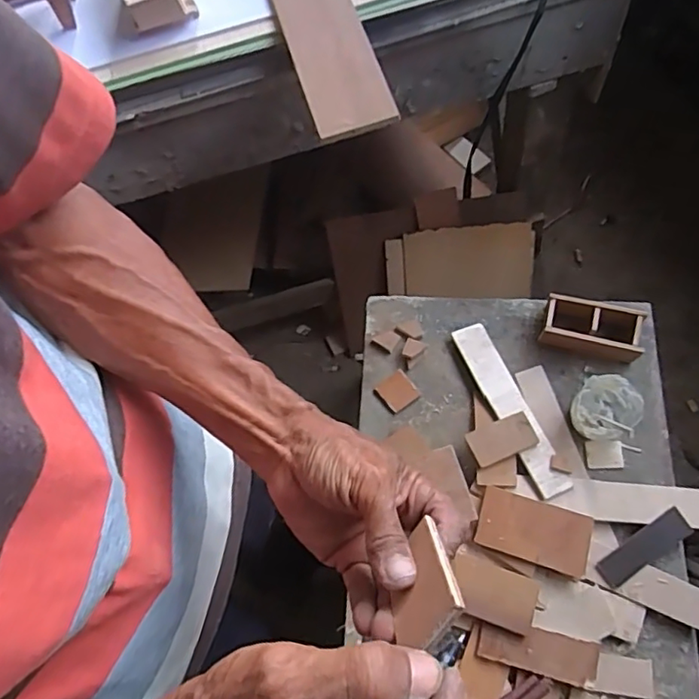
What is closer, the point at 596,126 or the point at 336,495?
the point at 336,495

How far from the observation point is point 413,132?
1.415 metres

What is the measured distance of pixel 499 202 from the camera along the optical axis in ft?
3.585

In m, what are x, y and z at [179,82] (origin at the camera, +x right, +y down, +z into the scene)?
(-0.196, -0.312, 0.689)

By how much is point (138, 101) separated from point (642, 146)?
1.268 metres

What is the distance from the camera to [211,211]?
1.083 m

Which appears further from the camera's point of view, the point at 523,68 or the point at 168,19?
the point at 523,68

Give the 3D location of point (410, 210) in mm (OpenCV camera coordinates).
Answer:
(119, -268, 1100)

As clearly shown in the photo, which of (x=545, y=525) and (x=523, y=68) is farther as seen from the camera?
(x=523, y=68)

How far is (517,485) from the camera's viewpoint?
597mm

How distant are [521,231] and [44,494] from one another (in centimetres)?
102.1

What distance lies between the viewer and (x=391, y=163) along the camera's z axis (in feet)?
4.663

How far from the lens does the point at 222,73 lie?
68.9 cm

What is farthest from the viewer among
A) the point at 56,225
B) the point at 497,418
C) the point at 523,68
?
the point at 523,68

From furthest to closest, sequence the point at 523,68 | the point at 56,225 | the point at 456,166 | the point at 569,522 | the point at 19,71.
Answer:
the point at 456,166 > the point at 523,68 > the point at 569,522 > the point at 56,225 > the point at 19,71

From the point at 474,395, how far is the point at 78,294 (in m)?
0.435

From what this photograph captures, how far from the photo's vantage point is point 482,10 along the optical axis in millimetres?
705

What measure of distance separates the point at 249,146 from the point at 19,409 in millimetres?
625

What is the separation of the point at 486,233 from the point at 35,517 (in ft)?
3.275

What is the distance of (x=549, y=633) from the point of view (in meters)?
0.533

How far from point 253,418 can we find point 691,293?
1289 mm

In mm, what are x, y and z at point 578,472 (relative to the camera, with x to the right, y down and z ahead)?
(248, 133, 599)

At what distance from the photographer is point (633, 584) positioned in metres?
0.548
